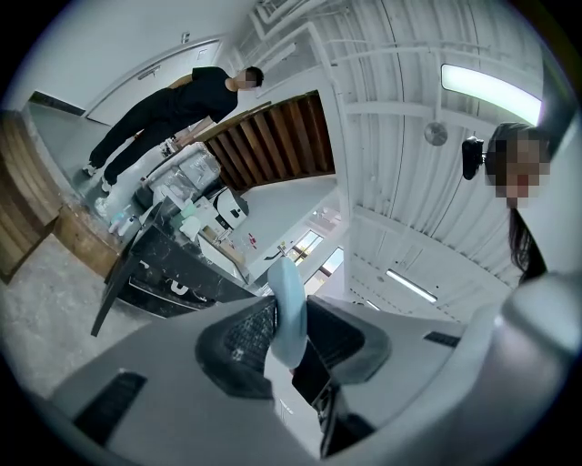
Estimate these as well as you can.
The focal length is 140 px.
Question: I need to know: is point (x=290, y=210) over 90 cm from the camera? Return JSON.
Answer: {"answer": true}

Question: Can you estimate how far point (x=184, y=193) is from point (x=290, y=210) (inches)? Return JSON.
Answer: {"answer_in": 56.2}

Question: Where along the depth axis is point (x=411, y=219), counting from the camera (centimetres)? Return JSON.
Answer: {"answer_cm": 150.5}

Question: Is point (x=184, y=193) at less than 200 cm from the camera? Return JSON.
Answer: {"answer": true}

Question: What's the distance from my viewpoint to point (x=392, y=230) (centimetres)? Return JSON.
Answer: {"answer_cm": 194.6}

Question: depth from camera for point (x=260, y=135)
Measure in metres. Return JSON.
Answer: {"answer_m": 1.914}

